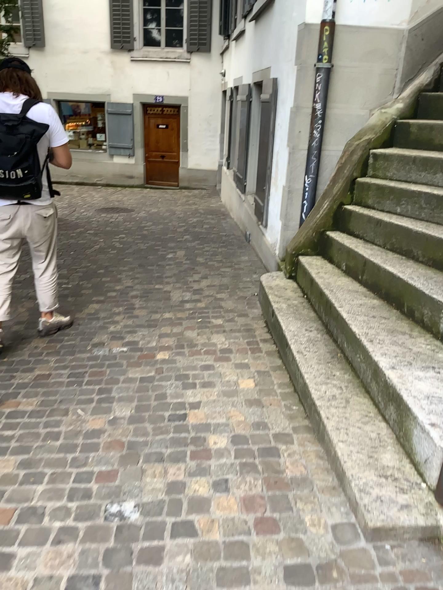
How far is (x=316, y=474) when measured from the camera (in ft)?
6.57

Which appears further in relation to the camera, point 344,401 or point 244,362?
point 244,362

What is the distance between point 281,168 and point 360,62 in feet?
3.37

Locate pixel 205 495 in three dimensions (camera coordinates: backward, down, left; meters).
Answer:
(-1.89, 0.80, 0.06)

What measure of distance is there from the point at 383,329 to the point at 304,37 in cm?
252

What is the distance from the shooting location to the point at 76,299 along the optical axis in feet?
13.7

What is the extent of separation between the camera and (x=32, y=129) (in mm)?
2756

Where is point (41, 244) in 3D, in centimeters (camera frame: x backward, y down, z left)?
(-318, -29, 116)

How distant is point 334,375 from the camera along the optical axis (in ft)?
8.36

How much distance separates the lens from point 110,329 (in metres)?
3.55

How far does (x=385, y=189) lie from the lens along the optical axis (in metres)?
3.68

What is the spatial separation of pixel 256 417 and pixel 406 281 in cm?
114

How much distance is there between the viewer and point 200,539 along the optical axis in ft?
5.54

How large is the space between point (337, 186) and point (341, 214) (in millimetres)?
228

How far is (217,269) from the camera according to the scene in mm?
4945

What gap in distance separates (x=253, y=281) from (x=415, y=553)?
3.09 metres

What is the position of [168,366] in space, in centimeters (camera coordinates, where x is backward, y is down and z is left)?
(-296, 47, 31)

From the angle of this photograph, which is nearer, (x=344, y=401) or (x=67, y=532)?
(x=67, y=532)

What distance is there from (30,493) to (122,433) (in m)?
0.49

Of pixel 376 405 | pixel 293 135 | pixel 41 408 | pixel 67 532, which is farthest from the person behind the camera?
pixel 293 135

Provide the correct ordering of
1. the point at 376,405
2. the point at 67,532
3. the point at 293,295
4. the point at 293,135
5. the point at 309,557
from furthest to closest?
the point at 293,135 > the point at 293,295 > the point at 376,405 > the point at 67,532 > the point at 309,557

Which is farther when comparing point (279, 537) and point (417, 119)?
point (417, 119)

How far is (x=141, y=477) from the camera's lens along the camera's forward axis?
2002 mm
